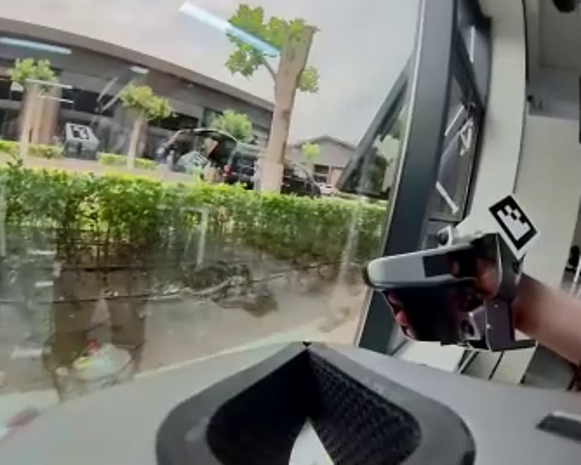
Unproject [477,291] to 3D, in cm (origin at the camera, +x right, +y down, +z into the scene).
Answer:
(17.3, 5.7, 21.0)

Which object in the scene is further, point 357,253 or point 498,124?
point 498,124

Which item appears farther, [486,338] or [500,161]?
[500,161]

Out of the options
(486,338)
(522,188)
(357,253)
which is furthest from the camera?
(522,188)

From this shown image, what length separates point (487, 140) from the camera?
1309 mm

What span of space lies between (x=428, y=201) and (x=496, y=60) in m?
1.38

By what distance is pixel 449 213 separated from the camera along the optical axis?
125.2cm

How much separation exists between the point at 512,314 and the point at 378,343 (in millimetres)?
811

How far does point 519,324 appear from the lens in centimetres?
21.4

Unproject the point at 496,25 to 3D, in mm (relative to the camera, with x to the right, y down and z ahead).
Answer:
(1372, -1375, 1173)

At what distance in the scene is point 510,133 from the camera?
1.23 metres

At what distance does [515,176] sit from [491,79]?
651mm

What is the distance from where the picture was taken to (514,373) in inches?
44.97

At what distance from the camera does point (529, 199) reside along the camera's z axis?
1.19 metres

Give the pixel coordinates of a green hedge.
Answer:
(2, 220)

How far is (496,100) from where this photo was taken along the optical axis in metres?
1.26

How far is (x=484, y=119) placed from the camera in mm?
1311

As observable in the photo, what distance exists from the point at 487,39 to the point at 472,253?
199.6 centimetres
